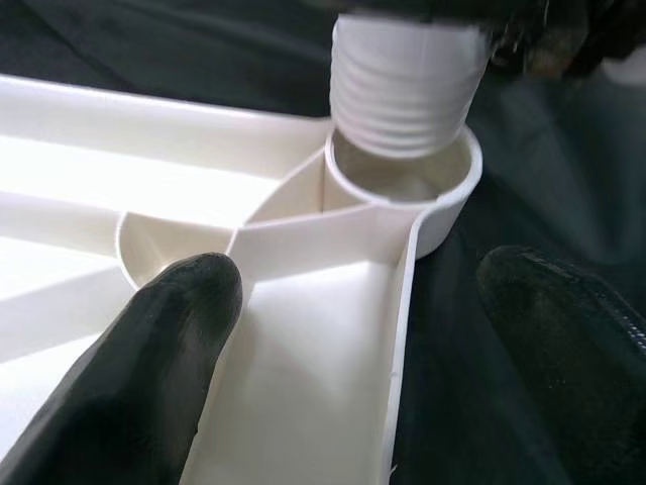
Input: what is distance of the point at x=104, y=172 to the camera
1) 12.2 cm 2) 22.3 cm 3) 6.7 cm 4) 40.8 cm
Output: 2
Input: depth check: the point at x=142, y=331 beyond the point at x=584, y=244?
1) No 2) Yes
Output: 1
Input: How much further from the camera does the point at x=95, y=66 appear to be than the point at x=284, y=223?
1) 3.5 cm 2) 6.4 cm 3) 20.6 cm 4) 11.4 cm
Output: 4
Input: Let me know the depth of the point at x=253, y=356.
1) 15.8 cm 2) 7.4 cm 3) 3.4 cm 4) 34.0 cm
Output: 1
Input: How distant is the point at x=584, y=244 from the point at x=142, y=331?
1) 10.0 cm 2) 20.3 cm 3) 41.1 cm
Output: 2
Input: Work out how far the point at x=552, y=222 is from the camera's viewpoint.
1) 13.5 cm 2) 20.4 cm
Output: 2
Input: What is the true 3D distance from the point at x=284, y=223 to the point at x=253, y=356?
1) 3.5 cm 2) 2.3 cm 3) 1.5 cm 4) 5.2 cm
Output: 4
